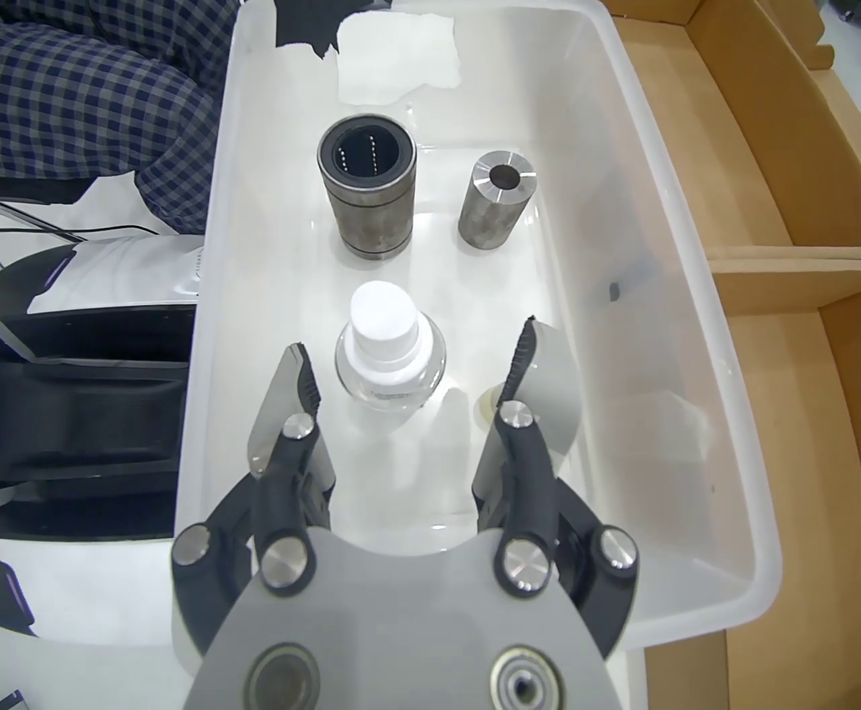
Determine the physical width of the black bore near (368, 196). approx. 47 millimeters
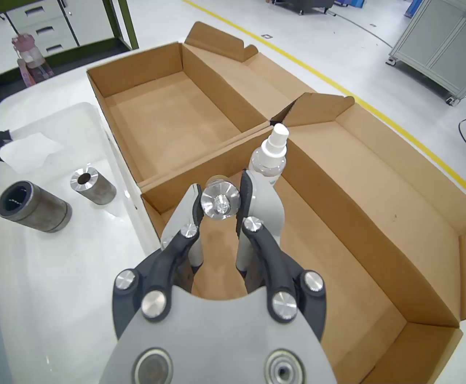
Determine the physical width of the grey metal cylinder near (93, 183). approx. 38 millimeters
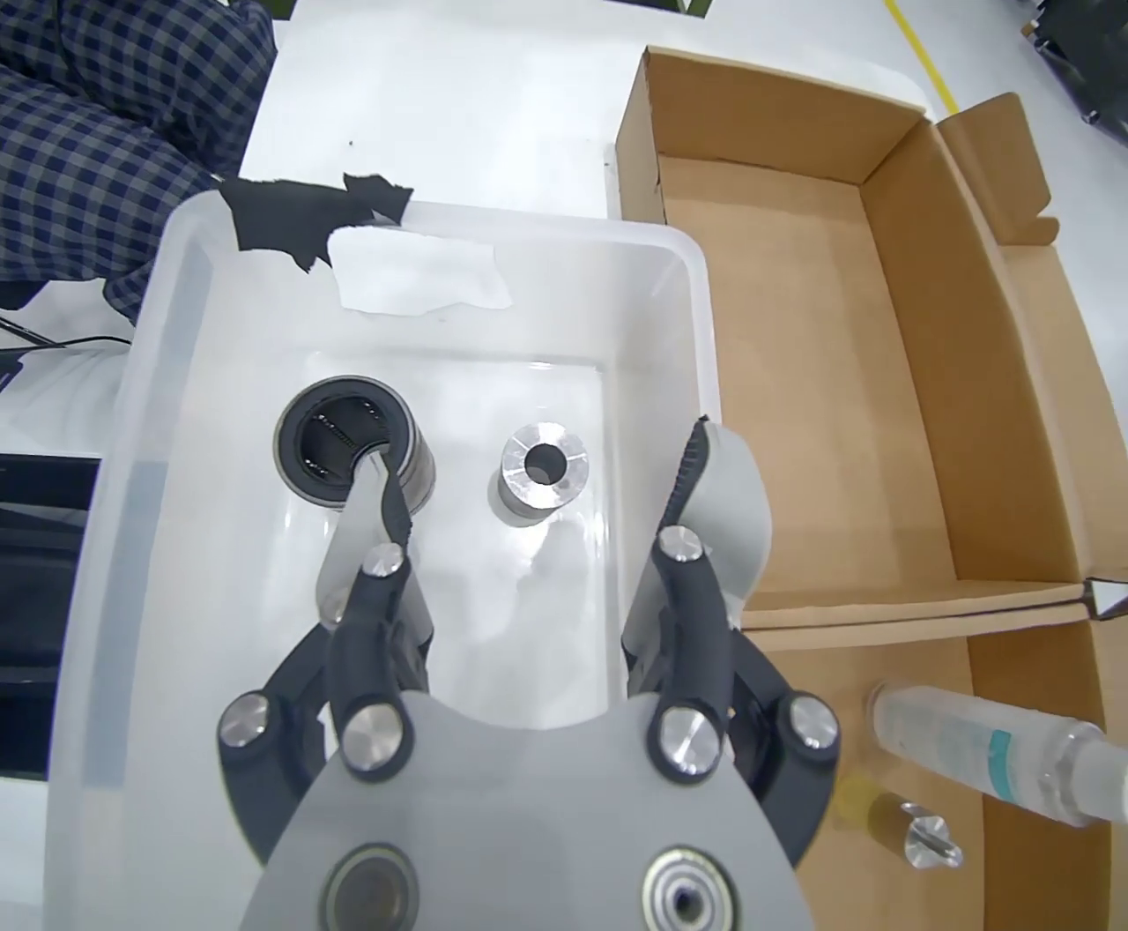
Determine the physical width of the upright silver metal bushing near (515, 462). approx. 37 millimeters
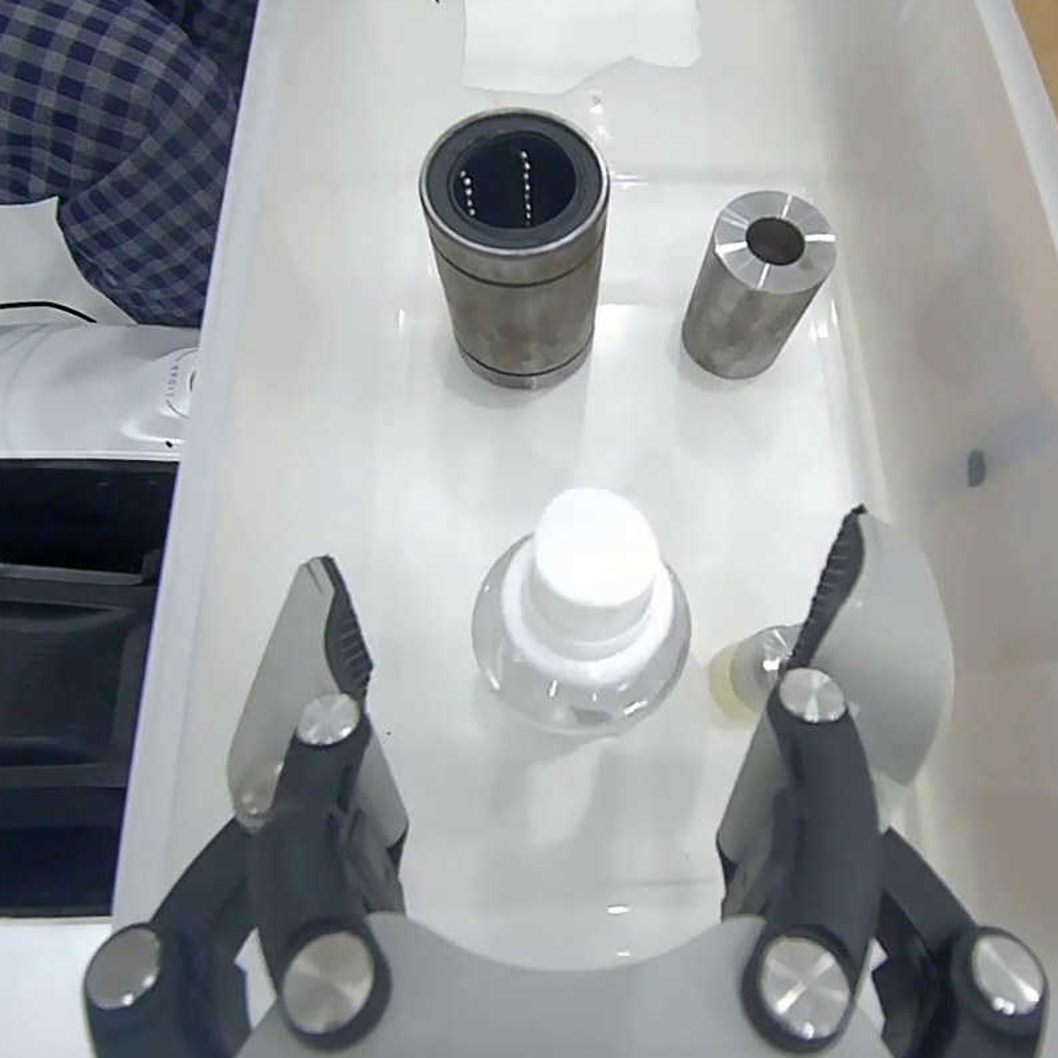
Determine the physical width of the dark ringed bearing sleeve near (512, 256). approx. 48 millimeters
